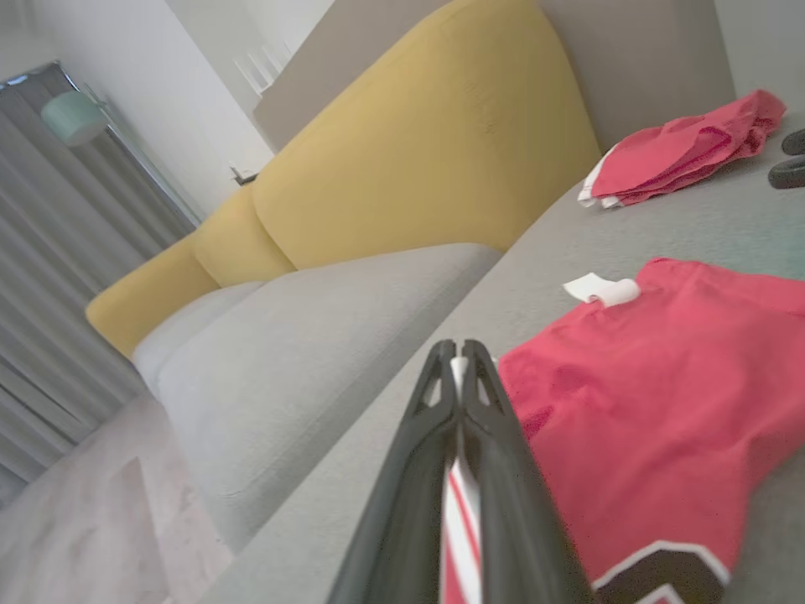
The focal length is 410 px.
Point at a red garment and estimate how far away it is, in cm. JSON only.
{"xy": [675, 387], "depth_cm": 17.3}
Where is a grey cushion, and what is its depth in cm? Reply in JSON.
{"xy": [276, 376], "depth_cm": 58.1}
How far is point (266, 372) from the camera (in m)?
0.611
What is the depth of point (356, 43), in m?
1.023
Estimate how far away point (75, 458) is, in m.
2.271
